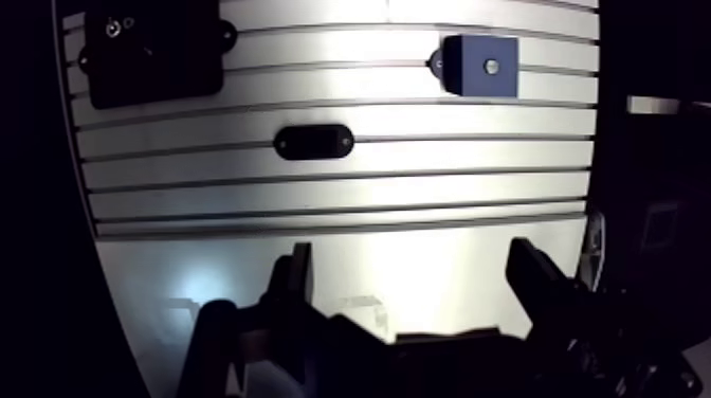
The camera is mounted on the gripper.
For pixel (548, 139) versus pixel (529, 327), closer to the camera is pixel (548, 139).
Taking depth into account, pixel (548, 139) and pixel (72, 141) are 72 cm apart.
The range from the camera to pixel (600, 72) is 51 cm.
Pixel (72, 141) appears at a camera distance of 52 cm.
